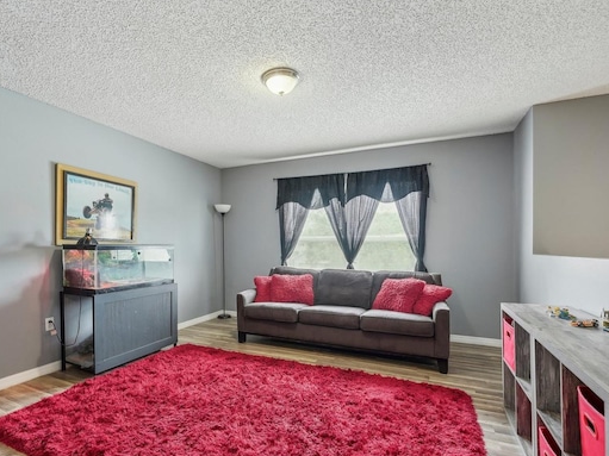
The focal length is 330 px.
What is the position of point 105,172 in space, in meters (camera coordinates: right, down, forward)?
(-2.19, -0.61, 3.47)

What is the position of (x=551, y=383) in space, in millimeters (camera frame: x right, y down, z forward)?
(1172, 752, 1690)

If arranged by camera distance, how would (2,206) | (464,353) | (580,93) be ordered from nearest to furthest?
(2,206) → (580,93) → (464,353)

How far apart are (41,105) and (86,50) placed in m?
1.20

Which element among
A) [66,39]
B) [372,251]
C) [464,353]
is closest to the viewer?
[66,39]

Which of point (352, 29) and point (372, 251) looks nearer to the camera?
point (352, 29)

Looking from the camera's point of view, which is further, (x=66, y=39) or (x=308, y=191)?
(x=308, y=191)

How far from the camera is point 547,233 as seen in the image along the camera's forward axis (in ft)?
10.7

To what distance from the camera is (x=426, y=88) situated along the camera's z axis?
9.50ft

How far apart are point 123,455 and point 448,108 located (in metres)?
3.73

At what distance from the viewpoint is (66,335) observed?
9.56 ft

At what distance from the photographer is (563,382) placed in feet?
4.70

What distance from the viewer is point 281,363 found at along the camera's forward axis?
316cm

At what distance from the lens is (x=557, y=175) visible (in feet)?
10.6

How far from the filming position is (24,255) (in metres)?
2.68

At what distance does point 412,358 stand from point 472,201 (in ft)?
6.61

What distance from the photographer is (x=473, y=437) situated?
2.02 m

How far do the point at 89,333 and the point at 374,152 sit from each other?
13.0 feet

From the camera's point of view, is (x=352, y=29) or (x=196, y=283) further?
(x=196, y=283)

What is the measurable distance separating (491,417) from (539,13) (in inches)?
97.3

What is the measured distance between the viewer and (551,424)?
61.3 inches

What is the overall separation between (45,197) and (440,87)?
3.59m

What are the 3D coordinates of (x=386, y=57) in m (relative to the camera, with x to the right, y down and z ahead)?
(0.55, -1.18, 2.40)
